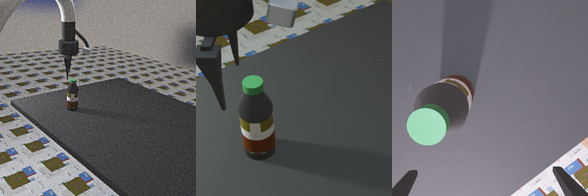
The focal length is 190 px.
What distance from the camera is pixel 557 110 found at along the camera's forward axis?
0.29 m

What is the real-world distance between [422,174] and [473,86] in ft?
0.57

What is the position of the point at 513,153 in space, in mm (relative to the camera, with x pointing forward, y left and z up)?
(308, -38, -92)

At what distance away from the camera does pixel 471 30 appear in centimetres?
26.6

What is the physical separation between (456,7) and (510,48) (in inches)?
3.68

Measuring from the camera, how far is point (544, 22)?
266 mm

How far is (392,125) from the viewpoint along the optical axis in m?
0.29

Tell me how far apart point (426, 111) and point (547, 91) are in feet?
0.66

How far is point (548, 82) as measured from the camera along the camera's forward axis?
28.4 centimetres

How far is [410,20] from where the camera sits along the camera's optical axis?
0.860 feet

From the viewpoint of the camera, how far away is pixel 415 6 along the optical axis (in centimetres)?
25.8

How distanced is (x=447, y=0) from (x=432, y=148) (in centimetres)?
22.4

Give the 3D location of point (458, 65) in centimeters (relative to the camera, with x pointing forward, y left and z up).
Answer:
(27.6, 4.7, 4.8)

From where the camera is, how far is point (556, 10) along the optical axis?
26.3cm

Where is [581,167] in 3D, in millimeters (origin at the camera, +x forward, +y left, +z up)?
(1231, -597, -455)

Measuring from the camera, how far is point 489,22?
26.4cm
